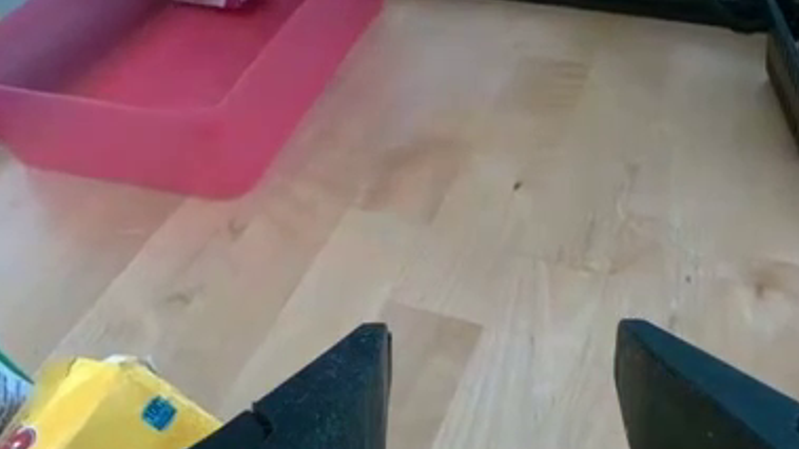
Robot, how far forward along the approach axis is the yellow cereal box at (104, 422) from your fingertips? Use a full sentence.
The axial distance from the jaws to the yellow cereal box at (104, 422) is 4.2 cm.
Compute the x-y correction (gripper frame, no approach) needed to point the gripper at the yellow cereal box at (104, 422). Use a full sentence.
In the gripper's own frame, pointing the fingers straight at the yellow cereal box at (104, 422) calls for a shift of 9.1 cm left and 4.6 cm down.
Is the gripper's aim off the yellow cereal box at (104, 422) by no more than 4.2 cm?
Nope
